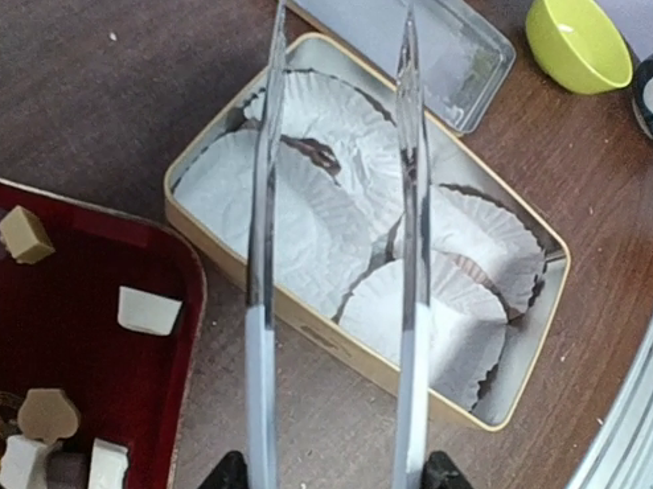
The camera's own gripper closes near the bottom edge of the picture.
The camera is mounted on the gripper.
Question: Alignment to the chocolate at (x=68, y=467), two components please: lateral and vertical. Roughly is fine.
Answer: 11 centimetres left and 6 centimetres down should do it.

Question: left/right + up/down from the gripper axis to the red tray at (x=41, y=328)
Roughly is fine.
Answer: The sideways and vertical offset from the gripper's axis to the red tray at (x=41, y=328) is 14 centimetres left and 2 centimetres down.

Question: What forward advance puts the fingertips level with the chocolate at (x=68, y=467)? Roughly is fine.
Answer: Roughly 3 centimetres ahead of the tips.

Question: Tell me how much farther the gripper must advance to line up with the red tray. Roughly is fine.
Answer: The red tray: 8 centimetres.

